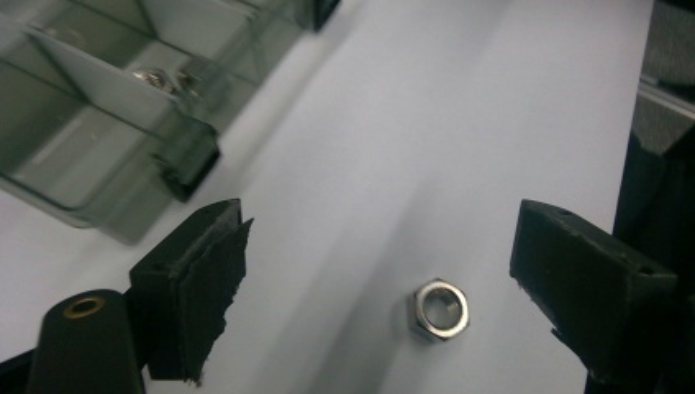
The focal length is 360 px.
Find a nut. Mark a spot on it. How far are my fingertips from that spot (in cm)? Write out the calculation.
Where the fingertips would meet: pixel (377, 220), depth ≈ 11.4 cm
Nut: pixel (440, 304), depth ≈ 14.1 cm
Ahead = object depth − fingertip depth = 14.1 − 11.4 = 2.7 cm
Right of the fingertips ≈ 2.7 cm
Down from the fingertips ≈ 3.5 cm
Total distance = √(ahead² + right² + down²) = √(2.7² + 2.7² + 3.5²) = 5.2 cm
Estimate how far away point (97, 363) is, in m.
0.048
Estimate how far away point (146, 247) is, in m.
0.143
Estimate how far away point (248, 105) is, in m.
0.177
